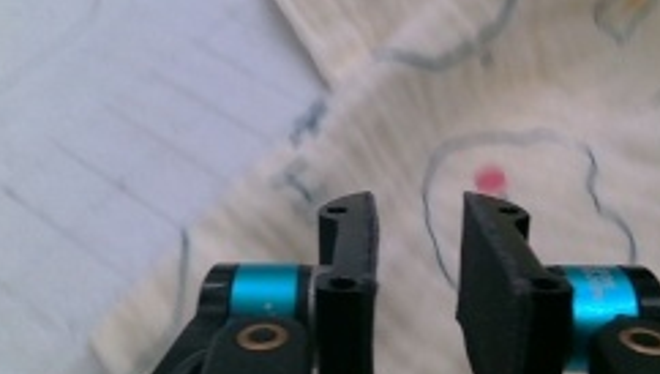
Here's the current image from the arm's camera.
Question: Estimate the distance from the camera to the cloth at (544, 121).
Answer: Roughly 197 millimeters from the viewpoint.

Question: For this image, determine the depth of the spot at (631, 170).
Answer: About 183 millimeters.

Question: depth check: the spot at (655, 156) vs the spot at (301, 318), which is farther
Answer: I think the spot at (655, 156).

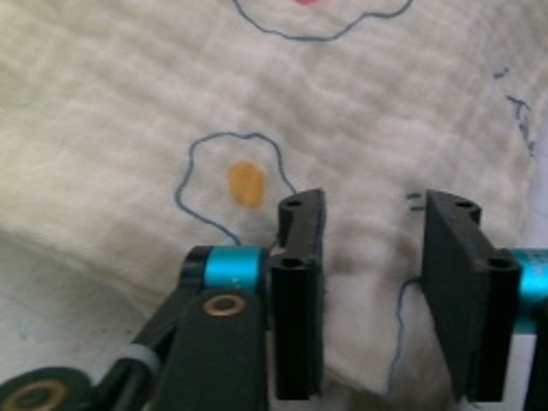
Question: Estimate the distance from the camera to the cream cloth at (194, 90).
Answer: Roughly 107 millimeters from the viewpoint.

Question: For this image, determine the depth of the spot at (499, 11).
Answer: About 132 millimeters.

Question: depth check: the spot at (162, 331) vs the spot at (331, 151), which is farther
Answer: I think the spot at (331, 151).

